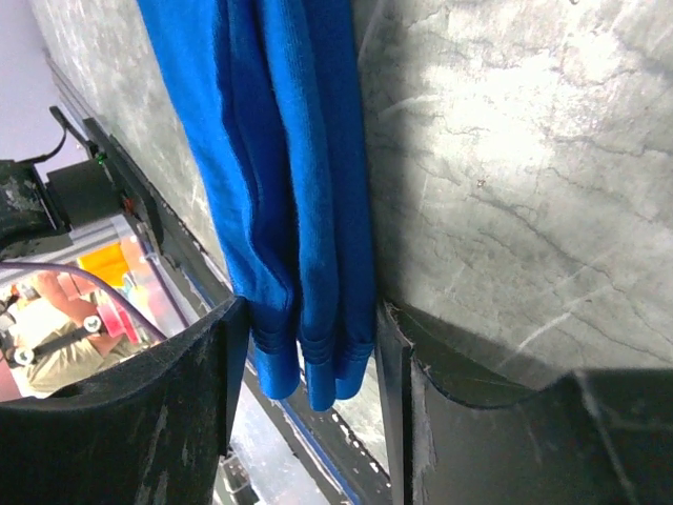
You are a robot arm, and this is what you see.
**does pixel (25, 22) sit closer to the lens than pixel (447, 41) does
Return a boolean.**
false

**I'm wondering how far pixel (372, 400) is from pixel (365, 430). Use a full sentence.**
Pixel (365, 430) and pixel (372, 400) sit about 3.2 cm from each other.

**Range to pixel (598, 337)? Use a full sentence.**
The range from the camera to pixel (598, 337) is 9.0 cm.

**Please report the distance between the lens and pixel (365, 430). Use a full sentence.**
The depth of pixel (365, 430) is 21.6 cm.

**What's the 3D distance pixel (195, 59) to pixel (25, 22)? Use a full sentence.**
Taking depth into account, pixel (195, 59) and pixel (25, 22) are 63.4 cm apart.

